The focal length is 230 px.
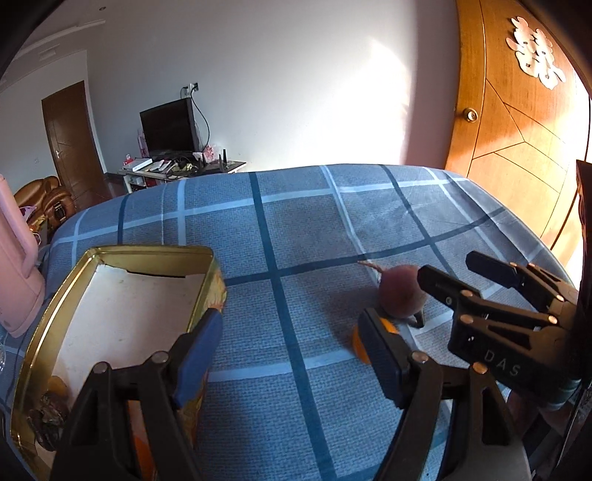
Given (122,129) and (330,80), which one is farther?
(122,129)

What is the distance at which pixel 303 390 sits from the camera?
0.149 metres

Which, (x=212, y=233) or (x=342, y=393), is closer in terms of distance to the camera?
(x=342, y=393)

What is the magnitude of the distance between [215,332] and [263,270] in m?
0.144

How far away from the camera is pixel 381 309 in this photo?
0.659 ft

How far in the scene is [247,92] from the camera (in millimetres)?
1138

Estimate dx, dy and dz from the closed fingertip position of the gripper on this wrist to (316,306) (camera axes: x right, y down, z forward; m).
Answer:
(0.025, 0.016, 0.077)

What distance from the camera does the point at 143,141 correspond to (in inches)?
68.97

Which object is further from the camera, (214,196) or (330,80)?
(330,80)

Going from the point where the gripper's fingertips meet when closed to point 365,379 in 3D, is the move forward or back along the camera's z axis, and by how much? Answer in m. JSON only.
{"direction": "forward", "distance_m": 0.021}

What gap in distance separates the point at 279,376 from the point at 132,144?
10.115ft

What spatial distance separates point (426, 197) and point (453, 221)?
0.192 feet

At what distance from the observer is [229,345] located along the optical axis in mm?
180

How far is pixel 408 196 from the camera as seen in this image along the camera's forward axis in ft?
0.990

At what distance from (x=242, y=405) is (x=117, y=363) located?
128 millimetres

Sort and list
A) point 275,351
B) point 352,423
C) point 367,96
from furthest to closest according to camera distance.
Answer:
1. point 367,96
2. point 275,351
3. point 352,423

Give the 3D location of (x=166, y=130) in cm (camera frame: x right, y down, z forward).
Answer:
(-99.4, -99.1, 143.4)

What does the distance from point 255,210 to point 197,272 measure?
0.109 meters

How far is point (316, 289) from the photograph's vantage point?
0.730 ft

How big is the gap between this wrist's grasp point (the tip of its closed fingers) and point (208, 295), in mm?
76

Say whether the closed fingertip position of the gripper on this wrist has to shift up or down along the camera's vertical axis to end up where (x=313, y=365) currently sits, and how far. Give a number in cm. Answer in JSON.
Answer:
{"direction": "down", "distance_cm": 5.5}

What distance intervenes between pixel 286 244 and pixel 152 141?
207.8 cm

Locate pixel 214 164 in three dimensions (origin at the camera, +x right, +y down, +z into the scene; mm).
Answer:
(-497, -590, 1361)

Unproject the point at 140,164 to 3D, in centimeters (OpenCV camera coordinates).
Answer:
(-139.7, -82.7, 165.6)

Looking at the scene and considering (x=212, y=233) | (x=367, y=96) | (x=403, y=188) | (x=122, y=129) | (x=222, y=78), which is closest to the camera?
(x=212, y=233)

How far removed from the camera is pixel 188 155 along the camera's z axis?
1.460 m

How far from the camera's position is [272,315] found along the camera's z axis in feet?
0.666
